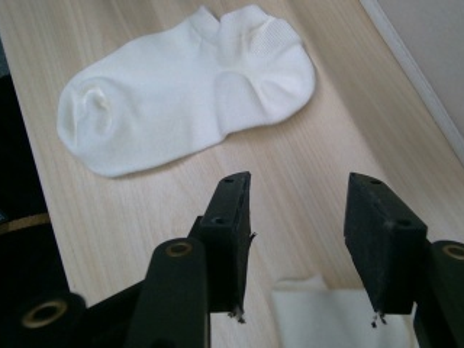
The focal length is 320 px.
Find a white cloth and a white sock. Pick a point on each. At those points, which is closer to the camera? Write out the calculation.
White cloth: pixel (325, 316), depth ≈ 15.7 cm
White sock: pixel (209, 79), depth ≈ 19.1 cm
Compare the depths: 15.7 < 19.1
Answer: white cloth
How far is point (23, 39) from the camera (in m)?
0.216
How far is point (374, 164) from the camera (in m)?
0.171
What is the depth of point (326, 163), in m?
0.174
